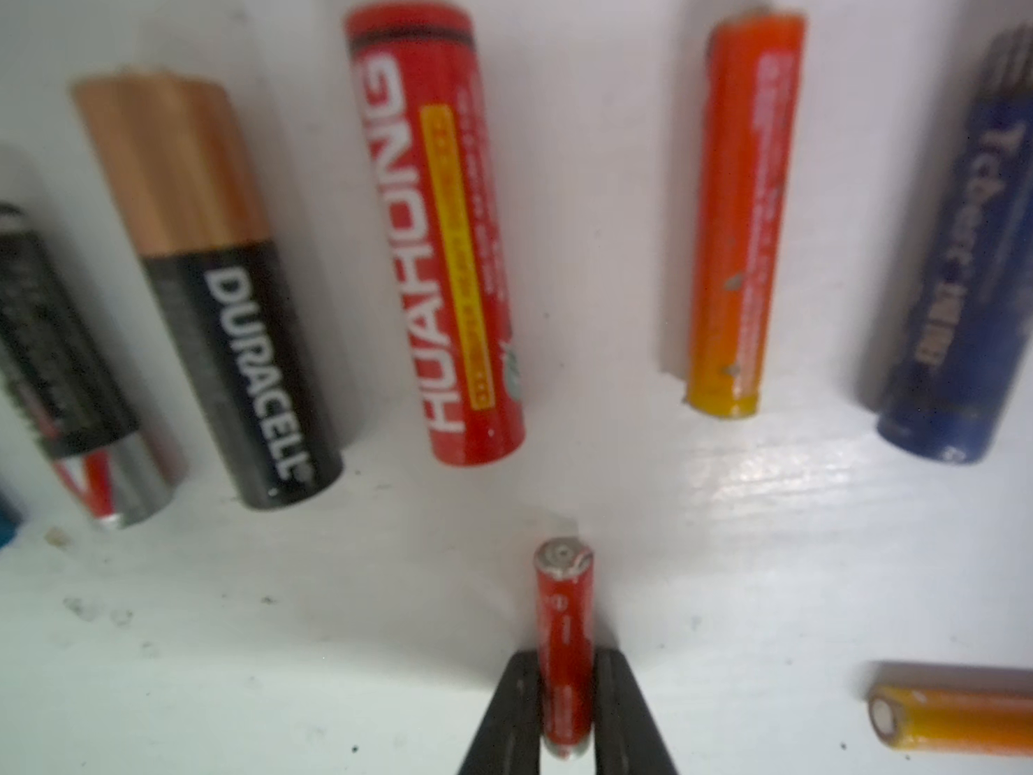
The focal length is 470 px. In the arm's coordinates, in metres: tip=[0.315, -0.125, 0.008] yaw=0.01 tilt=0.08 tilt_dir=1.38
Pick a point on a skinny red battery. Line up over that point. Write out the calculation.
Skinny red battery: pixel (563, 625)
Going straight down, the gripper lands at: (574, 674)
Offset right in the image: about -0.002 m
Offset up in the image: about 0.019 m
Image right, in the arm's axes = (cos(yaw), sin(yaw)) = (cos(0.01), sin(0.01)) = (1.000, 0.010)
Image up, in the arm's axes = (-sin(yaw), cos(yaw)) = (-0.010, 1.000)
Move = offset right * image right + offset up * image up = -0.002 * (1.000, 0.010) + 0.019 * (-0.010, 1.000) = (-0.002, 0.019) m
Target = tip + move = (0.315, -0.125) + (-0.002, 0.019) = (0.313, -0.106) m
Distance to move = sqrt((-0.002)^2 + 0.019^2) = 0.019 m
Lined up before the move (within 0.02 m)? 0.019 < 0.02, so yes
